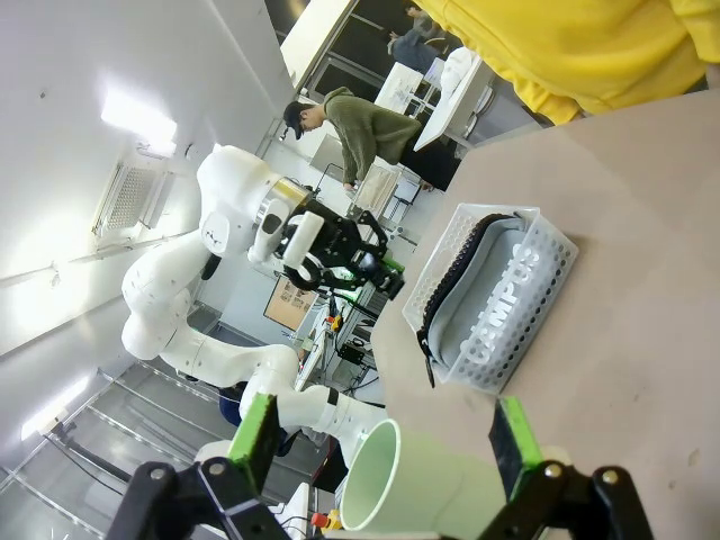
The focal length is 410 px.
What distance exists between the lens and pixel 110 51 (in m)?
1.68

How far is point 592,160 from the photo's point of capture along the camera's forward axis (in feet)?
1.49

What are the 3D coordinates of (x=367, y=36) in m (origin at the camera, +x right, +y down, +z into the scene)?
(0.090, -3.330, 4.969)

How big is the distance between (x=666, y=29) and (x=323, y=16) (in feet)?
18.07

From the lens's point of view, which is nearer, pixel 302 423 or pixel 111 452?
pixel 302 423

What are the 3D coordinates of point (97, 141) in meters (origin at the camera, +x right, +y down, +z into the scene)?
(-1.586, -0.822, 2.006)

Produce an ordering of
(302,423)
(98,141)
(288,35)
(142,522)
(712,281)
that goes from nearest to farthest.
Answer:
(142,522) < (712,281) < (302,423) < (98,141) < (288,35)

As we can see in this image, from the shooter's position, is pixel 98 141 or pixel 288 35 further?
pixel 288 35

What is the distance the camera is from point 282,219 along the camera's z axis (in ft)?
1.82

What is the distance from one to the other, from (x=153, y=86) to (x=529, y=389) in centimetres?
278.9

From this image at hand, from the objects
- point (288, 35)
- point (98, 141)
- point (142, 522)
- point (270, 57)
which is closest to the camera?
point (142, 522)

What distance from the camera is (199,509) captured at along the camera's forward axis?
0.09 m

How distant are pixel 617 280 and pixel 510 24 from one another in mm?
337

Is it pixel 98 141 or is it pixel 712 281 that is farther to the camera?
pixel 98 141

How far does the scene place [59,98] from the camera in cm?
151.0

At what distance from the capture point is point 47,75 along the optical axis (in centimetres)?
135.5

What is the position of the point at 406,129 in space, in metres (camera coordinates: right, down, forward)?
(0.268, -0.863, 2.272)

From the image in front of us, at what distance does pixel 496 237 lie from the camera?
454 millimetres

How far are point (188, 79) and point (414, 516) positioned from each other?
317.2cm

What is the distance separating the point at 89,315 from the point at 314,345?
189.0 centimetres

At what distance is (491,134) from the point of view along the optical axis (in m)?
3.33

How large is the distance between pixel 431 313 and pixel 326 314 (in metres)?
2.09

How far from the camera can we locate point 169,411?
364.4 cm
